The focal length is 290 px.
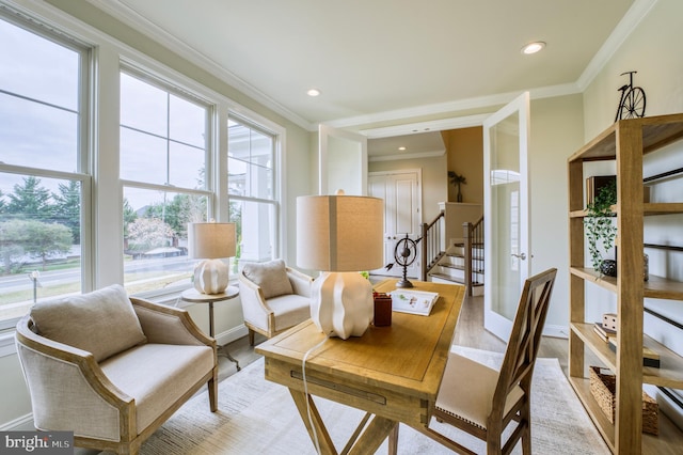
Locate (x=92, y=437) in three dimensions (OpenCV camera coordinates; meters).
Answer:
(-1.09, 0.92, 1.25)

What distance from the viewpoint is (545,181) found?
10.1 ft

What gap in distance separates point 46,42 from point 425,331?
2.77 meters

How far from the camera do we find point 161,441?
1.59m

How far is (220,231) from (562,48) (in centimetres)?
324

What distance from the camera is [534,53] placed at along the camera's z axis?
251 centimetres

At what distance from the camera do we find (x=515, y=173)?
2826 mm

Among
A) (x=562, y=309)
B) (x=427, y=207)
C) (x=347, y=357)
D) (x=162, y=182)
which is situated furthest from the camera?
(x=427, y=207)

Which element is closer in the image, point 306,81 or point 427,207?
point 306,81

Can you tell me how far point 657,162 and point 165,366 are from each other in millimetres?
3144

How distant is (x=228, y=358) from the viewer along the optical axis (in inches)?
95.1

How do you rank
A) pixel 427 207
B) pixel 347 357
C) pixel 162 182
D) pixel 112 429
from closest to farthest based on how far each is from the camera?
pixel 347 357 → pixel 112 429 → pixel 162 182 → pixel 427 207

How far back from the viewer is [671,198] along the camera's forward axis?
1.67 m

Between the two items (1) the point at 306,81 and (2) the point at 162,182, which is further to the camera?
(1) the point at 306,81

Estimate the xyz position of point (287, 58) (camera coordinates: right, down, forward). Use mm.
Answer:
(-489, -1536, 2605)

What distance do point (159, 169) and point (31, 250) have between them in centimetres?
100

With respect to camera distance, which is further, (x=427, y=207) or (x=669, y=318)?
(x=427, y=207)

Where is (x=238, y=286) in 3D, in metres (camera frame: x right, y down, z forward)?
(-1.04, 0.60, 2.89)

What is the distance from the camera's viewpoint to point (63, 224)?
6.04ft

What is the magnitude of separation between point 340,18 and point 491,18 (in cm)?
109

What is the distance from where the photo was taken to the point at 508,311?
117 inches

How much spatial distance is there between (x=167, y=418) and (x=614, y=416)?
2380mm

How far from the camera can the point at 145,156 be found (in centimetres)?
232
